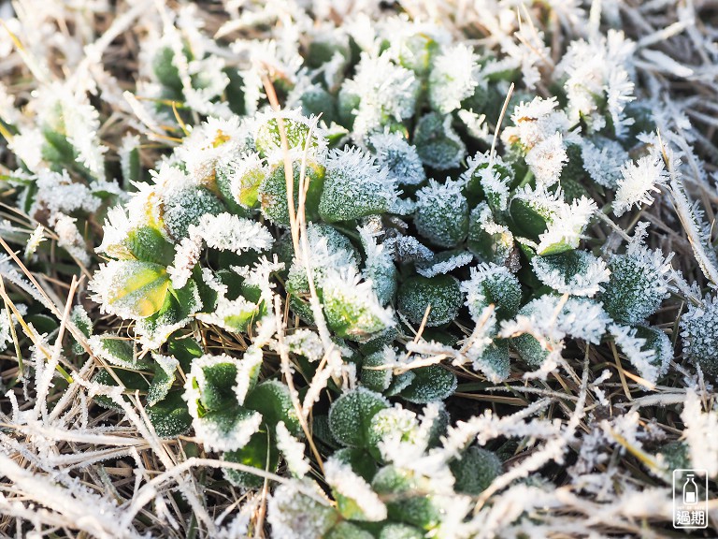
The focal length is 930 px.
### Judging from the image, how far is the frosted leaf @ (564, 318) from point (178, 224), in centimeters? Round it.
9 centimeters

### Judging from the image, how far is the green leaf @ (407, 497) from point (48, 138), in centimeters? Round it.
13 centimeters

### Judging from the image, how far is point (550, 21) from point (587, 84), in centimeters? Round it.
4 centimeters

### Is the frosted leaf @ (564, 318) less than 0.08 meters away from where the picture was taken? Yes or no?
No

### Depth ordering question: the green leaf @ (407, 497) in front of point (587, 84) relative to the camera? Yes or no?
Yes

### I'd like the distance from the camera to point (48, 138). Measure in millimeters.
236 millimeters

